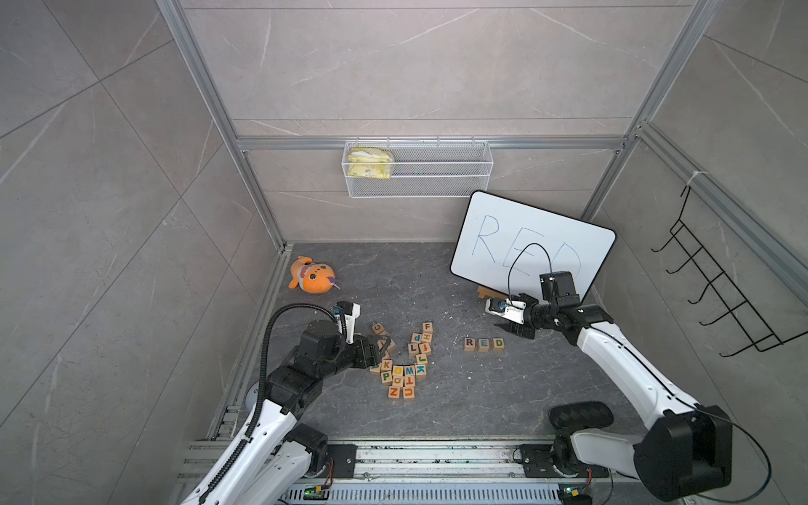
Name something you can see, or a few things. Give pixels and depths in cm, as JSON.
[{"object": "wooden block green P", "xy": [386, 377], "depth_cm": 86.2}, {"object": "white wire mesh basket", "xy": [367, 175], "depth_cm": 88.1}, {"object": "orange plush toy", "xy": [310, 276], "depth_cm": 101.4}]
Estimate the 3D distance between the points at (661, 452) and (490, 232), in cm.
66.4
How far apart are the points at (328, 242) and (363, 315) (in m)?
0.386
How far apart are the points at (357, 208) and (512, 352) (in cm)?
73.6
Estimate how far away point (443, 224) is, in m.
1.211
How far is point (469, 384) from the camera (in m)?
0.876
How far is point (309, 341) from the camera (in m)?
0.550
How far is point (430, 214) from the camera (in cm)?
117.4
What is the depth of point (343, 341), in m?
0.665
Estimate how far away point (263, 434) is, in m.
0.472
